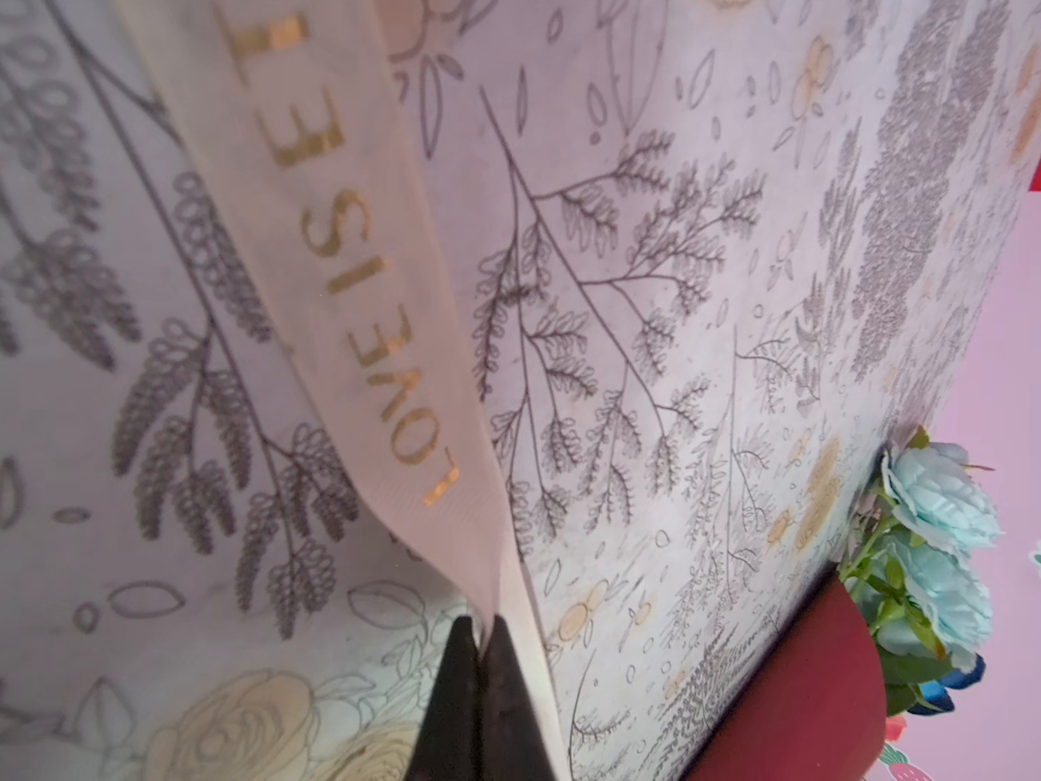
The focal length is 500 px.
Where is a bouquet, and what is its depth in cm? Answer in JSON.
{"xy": [923, 516], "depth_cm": 28.7}
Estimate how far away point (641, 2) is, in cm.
8.2
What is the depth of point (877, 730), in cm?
31.5
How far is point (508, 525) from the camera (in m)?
0.105
